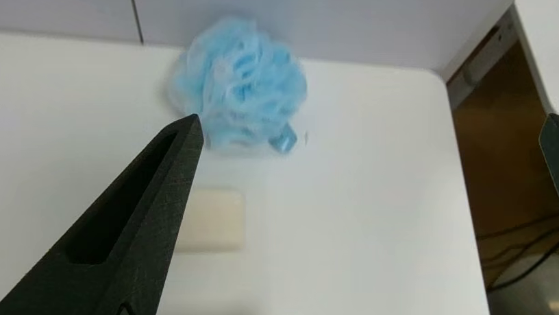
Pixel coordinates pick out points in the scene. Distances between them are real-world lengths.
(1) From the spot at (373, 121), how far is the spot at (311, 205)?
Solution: 14.7 centimeters
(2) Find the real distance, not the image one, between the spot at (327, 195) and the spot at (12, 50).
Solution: 40.4 centimeters
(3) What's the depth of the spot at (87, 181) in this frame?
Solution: 50.0 centimeters
